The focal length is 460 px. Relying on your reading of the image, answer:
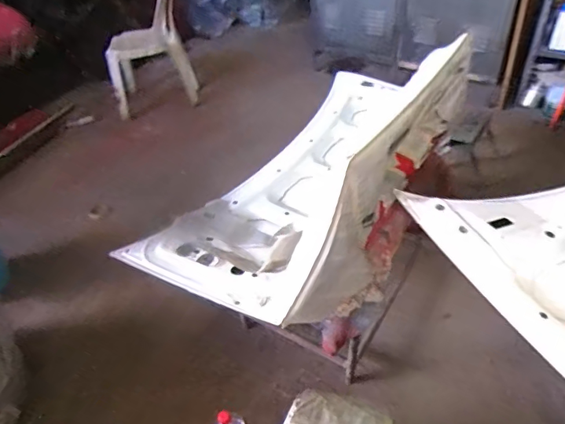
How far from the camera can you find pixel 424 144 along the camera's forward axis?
4.658ft

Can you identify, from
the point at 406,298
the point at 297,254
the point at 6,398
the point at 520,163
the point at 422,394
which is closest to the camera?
the point at 297,254

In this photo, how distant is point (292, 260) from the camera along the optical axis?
1.08 m

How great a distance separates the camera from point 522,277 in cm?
86.6

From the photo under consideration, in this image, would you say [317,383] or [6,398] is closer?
[6,398]

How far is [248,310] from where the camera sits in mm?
1070

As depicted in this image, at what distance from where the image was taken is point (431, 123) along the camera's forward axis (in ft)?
4.60

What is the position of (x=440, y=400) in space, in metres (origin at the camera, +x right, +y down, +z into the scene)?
(0.541, 0.647, 1.555)

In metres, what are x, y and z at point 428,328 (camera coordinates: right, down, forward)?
(0.551, 0.439, 1.707)

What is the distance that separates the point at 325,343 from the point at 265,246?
31.4cm

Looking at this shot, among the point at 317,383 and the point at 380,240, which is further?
the point at 317,383

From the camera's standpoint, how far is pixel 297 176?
1.52 m

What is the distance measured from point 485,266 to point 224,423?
79.5 centimetres

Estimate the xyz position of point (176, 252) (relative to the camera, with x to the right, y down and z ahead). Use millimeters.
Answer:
(-278, 106, 1206)

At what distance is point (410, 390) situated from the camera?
1.62m

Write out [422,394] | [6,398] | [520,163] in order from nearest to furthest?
1. [6,398]
2. [422,394]
3. [520,163]

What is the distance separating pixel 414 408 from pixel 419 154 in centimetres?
87.6

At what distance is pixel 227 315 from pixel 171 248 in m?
0.69

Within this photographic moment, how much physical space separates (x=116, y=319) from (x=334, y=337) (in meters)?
0.96

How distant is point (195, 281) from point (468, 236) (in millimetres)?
644

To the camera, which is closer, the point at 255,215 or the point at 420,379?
the point at 255,215

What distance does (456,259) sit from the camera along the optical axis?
2.902ft

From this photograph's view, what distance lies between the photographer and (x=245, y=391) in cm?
167.5
